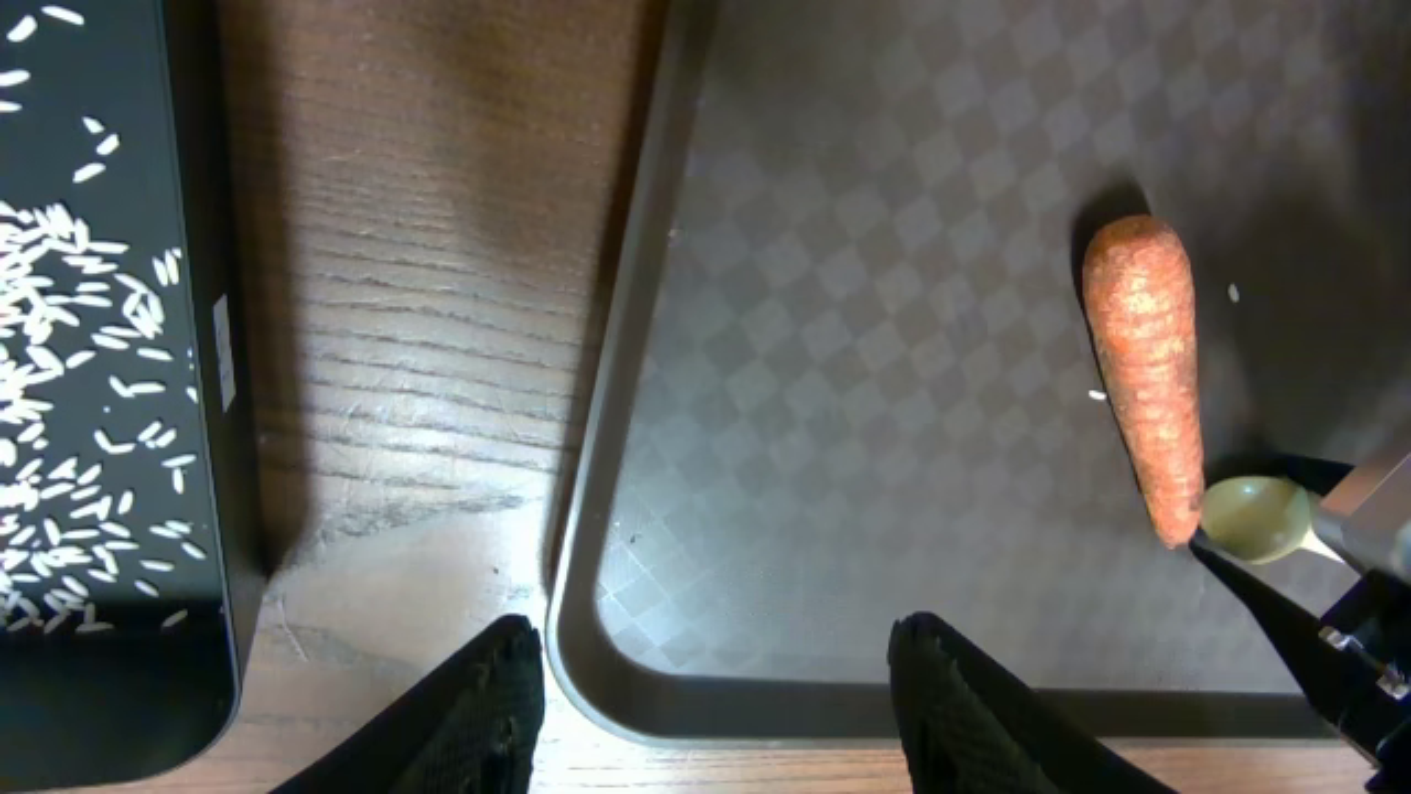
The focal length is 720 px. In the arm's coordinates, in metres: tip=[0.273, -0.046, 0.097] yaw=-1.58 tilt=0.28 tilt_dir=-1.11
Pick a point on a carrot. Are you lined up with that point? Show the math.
Carrot: pixel (1138, 294)
Where the gripper would land: (610, 405)
Error right in the picture ≈ 0.140 m
Error up in the picture ≈ 0.028 m
Picture right, in the arm's axes = (cos(yaw), sin(yaw)) = (cos(-1.58), sin(-1.58)) = (-0.009, -1.000)
Picture up, in the arm's axes = (-sin(yaw), cos(yaw)) = (1.000, -0.009)
Move = error right × picture right + error up × picture up = 0.140 × (-0.009, -1.000) + 0.028 × (1.000, -0.009) = (0.027, -0.140) m
Goal = tip + move = (0.273, -0.046) + (0.027, -0.140) = (0.300, -0.186) m
Length of the move = √(0.027² + (-0.140)²) = 0.143 m
Lined up (within 0.02 m)? 0.143 ≥ 0.02, so no
